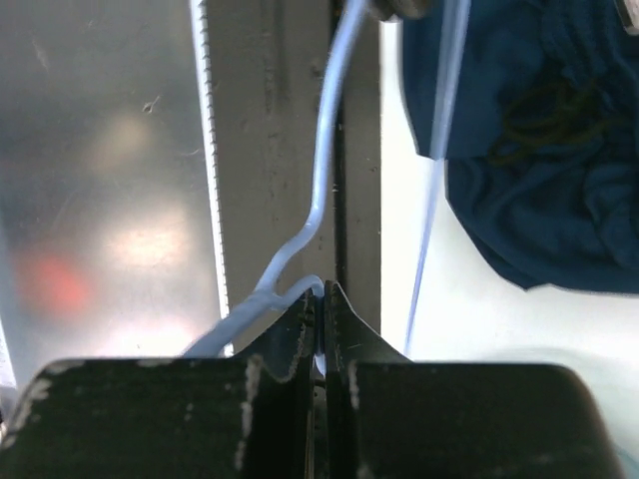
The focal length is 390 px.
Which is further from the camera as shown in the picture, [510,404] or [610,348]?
[610,348]

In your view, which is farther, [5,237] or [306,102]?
[5,237]

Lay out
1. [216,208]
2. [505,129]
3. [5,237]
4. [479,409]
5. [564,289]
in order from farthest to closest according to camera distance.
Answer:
[5,237]
[216,208]
[564,289]
[505,129]
[479,409]

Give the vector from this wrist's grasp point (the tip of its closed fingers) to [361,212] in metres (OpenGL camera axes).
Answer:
(0.036, 0.044, -0.209)

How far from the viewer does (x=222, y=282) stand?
0.41 metres

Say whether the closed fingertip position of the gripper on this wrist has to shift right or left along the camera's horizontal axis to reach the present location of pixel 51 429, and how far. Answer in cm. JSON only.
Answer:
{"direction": "left", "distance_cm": 2.0}

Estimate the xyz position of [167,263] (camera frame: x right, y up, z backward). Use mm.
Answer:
(-169, -24, -421)

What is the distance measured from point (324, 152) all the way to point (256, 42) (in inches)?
4.44

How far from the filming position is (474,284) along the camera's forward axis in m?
0.34

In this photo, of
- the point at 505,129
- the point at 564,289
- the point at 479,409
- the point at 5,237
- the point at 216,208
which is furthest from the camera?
the point at 5,237

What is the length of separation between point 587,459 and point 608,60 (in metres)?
0.27

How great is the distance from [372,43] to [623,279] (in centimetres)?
26.6

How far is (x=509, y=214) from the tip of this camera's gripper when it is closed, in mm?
202

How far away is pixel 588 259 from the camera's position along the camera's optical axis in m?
0.29

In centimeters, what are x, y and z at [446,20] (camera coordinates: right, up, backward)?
(8.8, 15.8, -27.6)

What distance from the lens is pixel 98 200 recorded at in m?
0.42

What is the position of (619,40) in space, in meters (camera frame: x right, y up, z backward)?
(0.189, 0.129, -0.247)

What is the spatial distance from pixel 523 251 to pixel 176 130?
330 millimetres

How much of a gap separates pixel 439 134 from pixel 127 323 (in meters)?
0.40

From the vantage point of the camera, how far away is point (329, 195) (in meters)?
0.36

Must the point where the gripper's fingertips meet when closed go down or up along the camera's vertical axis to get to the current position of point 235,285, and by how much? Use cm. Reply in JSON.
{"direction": "down", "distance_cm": 2.9}

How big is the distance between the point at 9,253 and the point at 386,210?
1.529 ft

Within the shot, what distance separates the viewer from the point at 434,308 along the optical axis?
359 mm

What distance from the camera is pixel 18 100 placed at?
1.382ft

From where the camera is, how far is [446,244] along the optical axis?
1.120 feet

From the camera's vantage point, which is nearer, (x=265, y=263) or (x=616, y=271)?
(x=616, y=271)

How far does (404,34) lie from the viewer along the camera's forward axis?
29.4 centimetres
